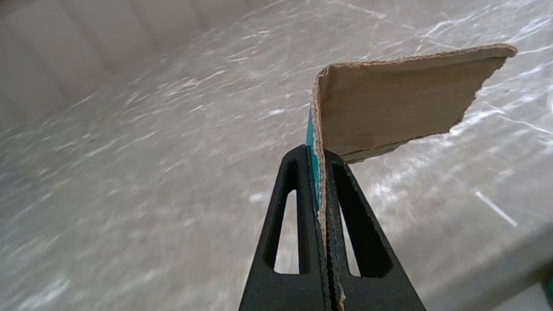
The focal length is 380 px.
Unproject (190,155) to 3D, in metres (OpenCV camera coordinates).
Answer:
(-0.078, 0.000, 0.348)

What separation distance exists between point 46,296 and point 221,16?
0.405 m

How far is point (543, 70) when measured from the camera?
263 mm

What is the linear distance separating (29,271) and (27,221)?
0.079 metres

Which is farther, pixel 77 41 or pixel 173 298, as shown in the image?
pixel 77 41

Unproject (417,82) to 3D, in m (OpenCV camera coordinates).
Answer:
(0.045, -0.023, 0.123)

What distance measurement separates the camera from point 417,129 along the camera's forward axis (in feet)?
0.481

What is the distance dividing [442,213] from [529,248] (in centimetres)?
4.5

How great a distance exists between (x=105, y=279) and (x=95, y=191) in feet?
0.389

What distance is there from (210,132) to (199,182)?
0.214 ft

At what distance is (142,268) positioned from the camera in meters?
0.267

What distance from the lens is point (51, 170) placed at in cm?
43.3

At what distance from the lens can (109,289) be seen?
263 mm

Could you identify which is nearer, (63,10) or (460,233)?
(460,233)

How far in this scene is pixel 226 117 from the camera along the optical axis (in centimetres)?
37.4

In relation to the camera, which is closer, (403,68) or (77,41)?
(403,68)

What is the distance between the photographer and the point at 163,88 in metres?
0.480

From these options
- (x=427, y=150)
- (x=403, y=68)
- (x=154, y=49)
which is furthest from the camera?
(x=154, y=49)

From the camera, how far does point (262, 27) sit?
1.649 feet

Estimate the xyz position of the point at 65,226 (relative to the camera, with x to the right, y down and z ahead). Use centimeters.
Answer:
(-19.1, 6.4, 34.1)

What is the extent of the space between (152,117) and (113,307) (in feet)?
0.775

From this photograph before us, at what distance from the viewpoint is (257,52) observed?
0.454m

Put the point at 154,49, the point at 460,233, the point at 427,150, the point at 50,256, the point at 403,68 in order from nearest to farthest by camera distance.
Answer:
the point at 403,68
the point at 460,233
the point at 427,150
the point at 50,256
the point at 154,49
